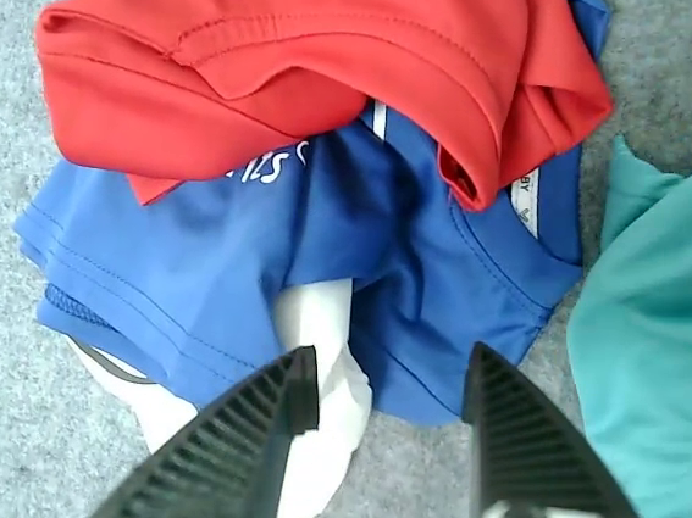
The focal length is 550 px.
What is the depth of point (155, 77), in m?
0.173
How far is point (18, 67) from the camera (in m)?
0.308
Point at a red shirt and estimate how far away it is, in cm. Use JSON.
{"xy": [326, 59], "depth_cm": 17.0}
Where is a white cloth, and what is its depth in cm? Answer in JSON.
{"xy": [344, 416], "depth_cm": 20.1}
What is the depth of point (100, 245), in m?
0.232
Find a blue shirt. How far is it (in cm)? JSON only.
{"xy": [364, 243], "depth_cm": 19.4}
